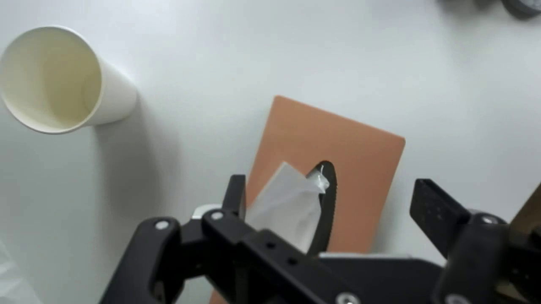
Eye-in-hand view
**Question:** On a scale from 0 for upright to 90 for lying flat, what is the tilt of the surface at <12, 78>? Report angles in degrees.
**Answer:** 18

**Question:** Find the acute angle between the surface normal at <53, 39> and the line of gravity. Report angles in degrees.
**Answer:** 76

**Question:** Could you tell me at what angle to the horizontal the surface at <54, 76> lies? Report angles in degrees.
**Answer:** 87

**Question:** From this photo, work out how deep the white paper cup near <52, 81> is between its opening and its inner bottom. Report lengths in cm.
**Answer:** 10.2

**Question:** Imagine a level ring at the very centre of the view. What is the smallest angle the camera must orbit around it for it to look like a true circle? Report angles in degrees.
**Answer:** 4

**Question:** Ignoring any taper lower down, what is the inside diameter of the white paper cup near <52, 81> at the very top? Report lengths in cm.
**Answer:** 8.0

